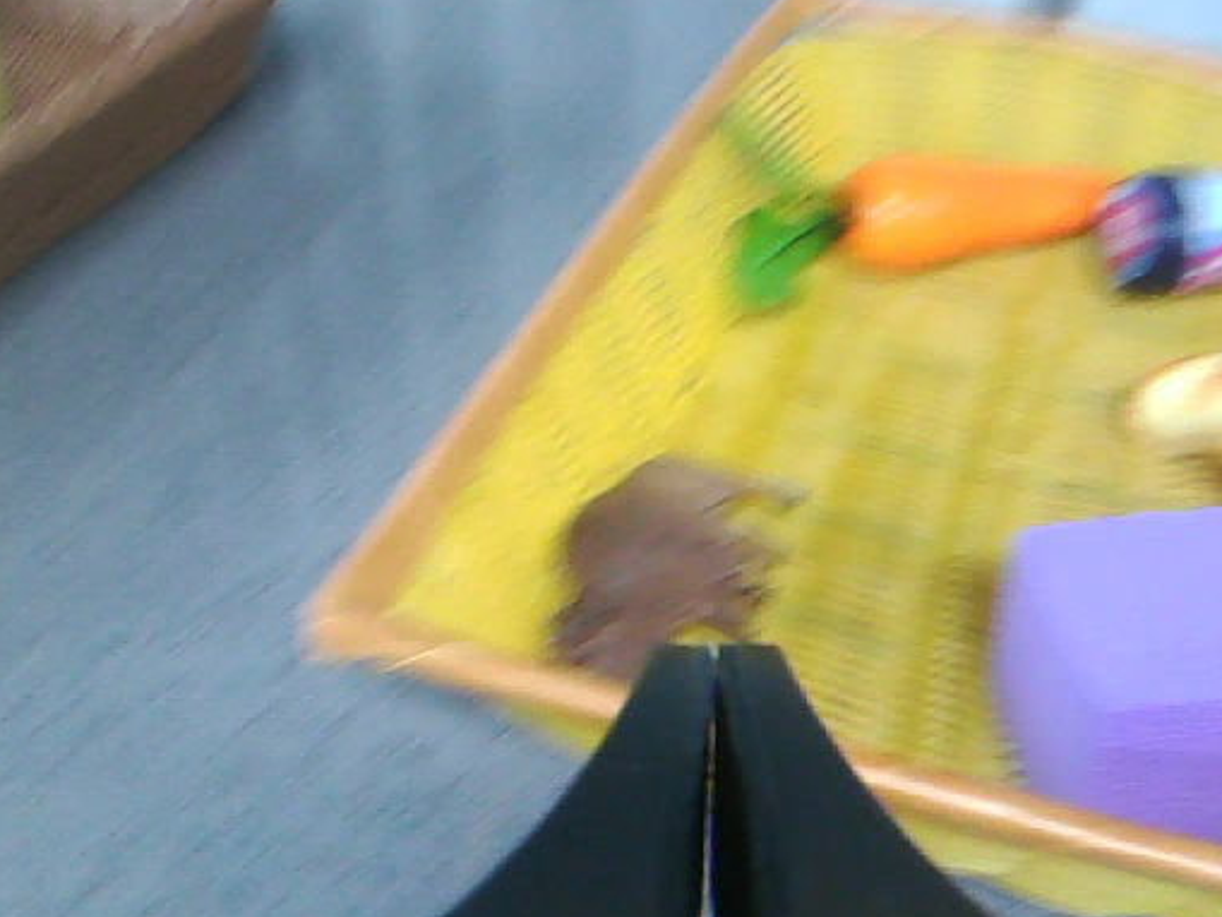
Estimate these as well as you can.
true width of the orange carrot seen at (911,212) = 3.6 cm
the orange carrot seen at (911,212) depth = 45.3 cm
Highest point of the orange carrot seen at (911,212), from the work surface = 3.8 cm
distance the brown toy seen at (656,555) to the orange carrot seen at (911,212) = 20.4 cm
